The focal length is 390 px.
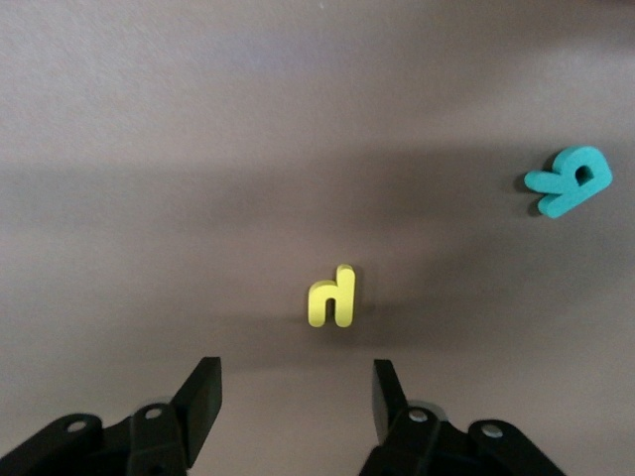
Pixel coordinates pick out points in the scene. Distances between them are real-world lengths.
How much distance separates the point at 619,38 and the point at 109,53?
22.6 cm

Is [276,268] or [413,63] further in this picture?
[276,268]

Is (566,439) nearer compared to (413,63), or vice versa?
(413,63)

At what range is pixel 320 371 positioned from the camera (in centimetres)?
22.4

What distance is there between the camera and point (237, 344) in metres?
0.216

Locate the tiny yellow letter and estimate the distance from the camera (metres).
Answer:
[333,297], 0.200 metres

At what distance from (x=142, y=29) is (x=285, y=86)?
65 millimetres

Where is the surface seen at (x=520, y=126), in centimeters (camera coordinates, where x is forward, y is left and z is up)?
(18.3, -9.6, 5.6)

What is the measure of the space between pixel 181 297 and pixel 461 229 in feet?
0.500

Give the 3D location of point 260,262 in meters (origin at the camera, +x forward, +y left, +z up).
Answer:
(0.201, 0.031, -0.010)

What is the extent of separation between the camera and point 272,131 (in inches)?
7.07

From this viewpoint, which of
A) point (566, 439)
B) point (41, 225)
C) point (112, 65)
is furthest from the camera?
point (566, 439)

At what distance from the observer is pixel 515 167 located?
0.189m

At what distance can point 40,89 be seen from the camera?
0.170m

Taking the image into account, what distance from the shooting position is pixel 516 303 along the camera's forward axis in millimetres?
214

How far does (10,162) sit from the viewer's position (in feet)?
0.588

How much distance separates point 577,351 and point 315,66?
218mm

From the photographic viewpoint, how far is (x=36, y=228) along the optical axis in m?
0.190
